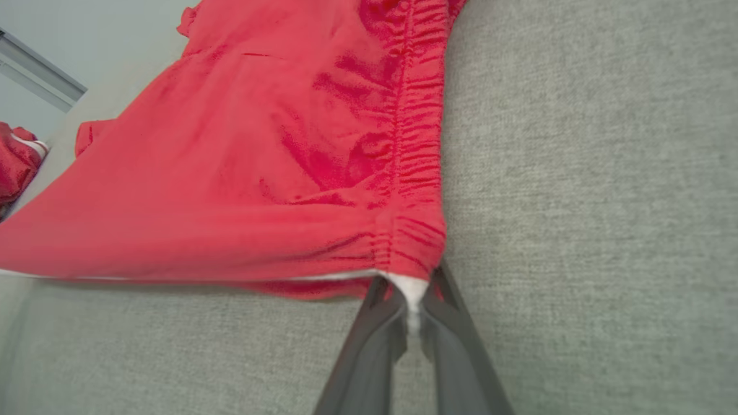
Relative to the camera, the spot at pixel (72, 354) sits at a depth of 0.209 m.
From the look of it, the spot at pixel (527, 121) is 0.118 m from the camera.
Depth comparison of the spot at pixel (206, 369) and the spot at pixel (4, 413): the farther is the spot at pixel (4, 413).
The spot at pixel (666, 148) lies at roughly 0.092 m from the camera.
Between the spot at pixel (666, 148) and the spot at pixel (100, 154), the distance is 0.311 m.
